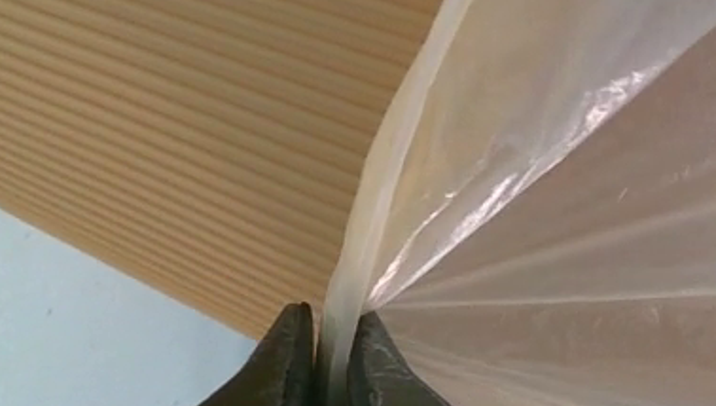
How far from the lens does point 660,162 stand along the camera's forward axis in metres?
0.165

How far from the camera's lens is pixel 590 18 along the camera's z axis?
149 millimetres

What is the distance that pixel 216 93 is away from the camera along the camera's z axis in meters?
0.159

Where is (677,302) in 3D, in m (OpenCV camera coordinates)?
(0.070, 0.022, 0.181)

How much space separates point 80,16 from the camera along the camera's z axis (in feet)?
0.552

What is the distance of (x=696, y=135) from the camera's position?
0.161m

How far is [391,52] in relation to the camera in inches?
5.36

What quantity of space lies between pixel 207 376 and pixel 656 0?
1.293 ft

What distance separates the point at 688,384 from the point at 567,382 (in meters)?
0.028

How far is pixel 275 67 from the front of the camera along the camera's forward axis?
0.149 m

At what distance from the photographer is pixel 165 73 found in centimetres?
16.3

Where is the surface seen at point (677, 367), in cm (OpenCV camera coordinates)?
(7.3, 3.7, 18.6)

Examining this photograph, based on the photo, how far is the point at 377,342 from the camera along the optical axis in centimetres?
12.0

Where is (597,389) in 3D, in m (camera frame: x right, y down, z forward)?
(0.055, 0.043, 0.189)
